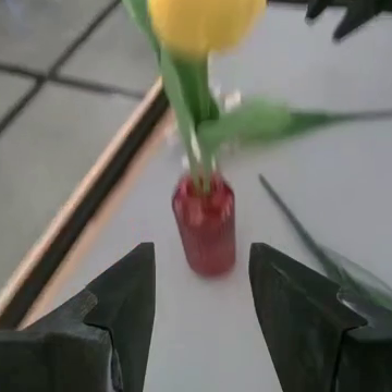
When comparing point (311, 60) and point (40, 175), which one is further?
point (40, 175)

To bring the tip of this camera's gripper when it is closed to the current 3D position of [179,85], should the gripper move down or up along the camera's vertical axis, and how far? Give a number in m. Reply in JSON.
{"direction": "up", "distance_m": 0.086}

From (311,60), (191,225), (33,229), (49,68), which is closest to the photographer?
(191,225)

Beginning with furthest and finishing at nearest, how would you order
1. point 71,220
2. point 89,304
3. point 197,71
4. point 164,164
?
point 164,164 > point 71,220 > point 197,71 > point 89,304

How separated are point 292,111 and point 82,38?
2177 millimetres

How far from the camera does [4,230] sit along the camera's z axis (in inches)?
57.69

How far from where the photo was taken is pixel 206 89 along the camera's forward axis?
21.9 cm

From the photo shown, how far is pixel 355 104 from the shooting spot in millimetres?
482

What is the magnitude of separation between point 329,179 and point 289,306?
1.212ft

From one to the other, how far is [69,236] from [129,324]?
35.2 centimetres

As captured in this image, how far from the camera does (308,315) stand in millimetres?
71

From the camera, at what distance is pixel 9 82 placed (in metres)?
2.078

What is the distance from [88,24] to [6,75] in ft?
2.149

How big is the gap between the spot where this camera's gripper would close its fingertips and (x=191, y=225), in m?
0.164

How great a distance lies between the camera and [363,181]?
41.4 centimetres

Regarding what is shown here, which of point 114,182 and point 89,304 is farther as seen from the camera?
point 114,182

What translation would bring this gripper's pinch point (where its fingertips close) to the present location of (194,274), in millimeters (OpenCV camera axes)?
(-4, 62, 258)

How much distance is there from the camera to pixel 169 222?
40.6cm

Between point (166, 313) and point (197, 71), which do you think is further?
point (166, 313)

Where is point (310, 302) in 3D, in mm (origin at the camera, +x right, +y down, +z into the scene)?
(22, 21, 70)

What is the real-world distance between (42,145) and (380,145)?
5.405ft

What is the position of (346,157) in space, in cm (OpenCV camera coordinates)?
(17.9, -4.6, 43.5)

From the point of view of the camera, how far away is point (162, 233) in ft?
1.311

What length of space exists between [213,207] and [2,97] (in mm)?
2167

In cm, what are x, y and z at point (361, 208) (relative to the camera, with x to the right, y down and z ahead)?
(17.8, 1.4, 39.5)

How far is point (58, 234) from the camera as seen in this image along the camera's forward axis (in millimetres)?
395

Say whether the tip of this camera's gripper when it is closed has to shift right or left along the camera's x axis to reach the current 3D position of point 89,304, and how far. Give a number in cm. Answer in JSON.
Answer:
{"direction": "left", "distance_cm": 2.2}
